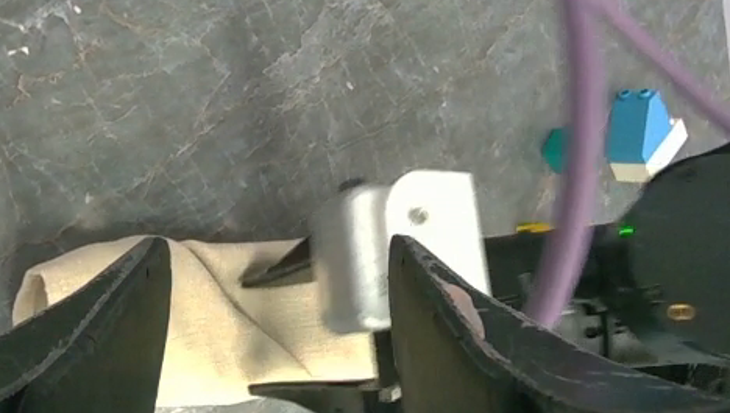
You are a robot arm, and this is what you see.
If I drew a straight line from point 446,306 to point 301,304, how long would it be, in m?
~0.278 meters
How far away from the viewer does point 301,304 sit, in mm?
Estimated at 373 millimeters.
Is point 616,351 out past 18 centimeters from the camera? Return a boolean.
True
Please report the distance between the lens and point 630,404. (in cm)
About 6.4 centimeters.
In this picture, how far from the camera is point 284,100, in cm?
Point 284,100 sits about 37.7 centimeters away.
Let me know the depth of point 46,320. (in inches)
3.6 inches or so.
